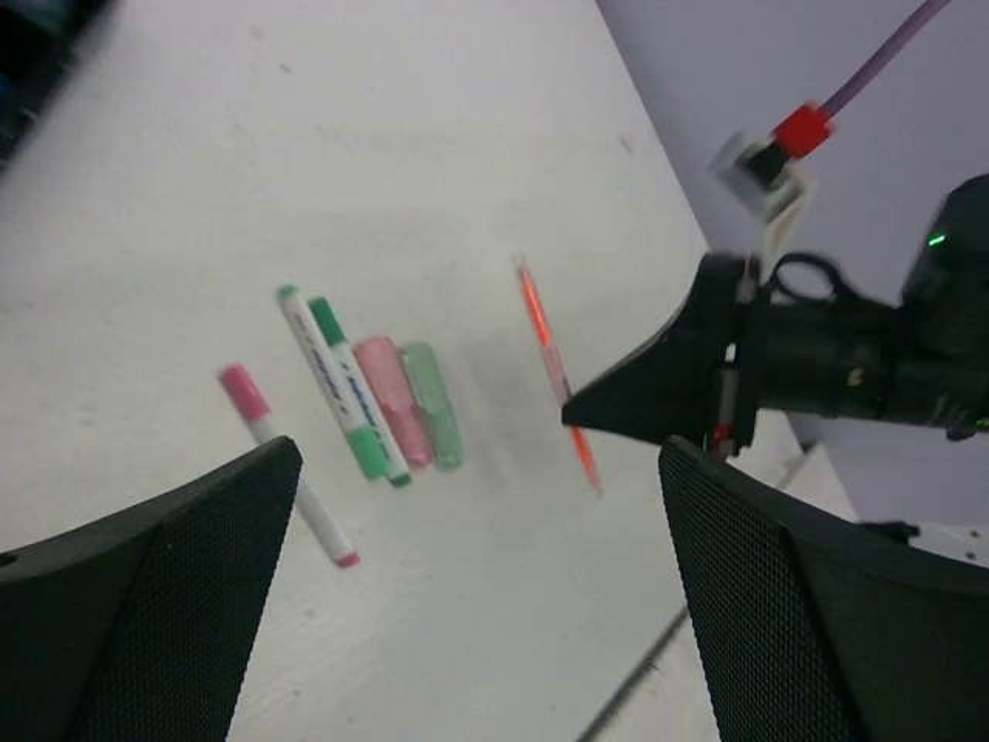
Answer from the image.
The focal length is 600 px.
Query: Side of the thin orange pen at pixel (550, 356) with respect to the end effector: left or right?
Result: My answer: right.
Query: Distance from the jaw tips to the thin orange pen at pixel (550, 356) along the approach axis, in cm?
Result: 26.5 centimetres ahead.
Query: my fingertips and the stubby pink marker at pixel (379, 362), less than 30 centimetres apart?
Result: Yes.
